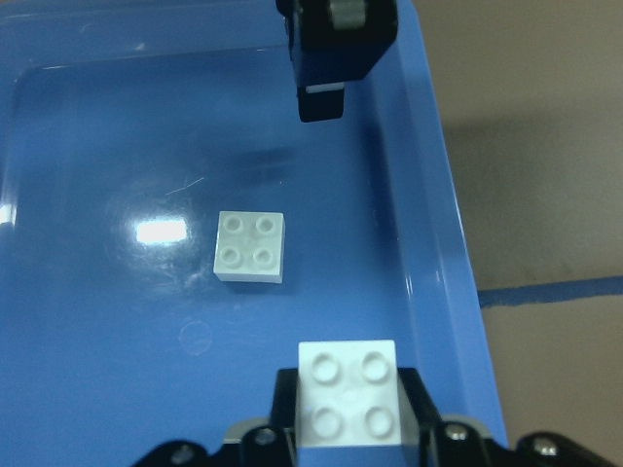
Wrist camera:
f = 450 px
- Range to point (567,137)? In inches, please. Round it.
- 10 in
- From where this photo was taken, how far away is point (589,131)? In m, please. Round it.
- 0.26 m
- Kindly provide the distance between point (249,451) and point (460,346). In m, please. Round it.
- 0.12 m
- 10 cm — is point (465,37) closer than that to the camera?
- No
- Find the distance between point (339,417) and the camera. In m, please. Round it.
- 0.14 m
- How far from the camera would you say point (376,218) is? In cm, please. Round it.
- 25 cm
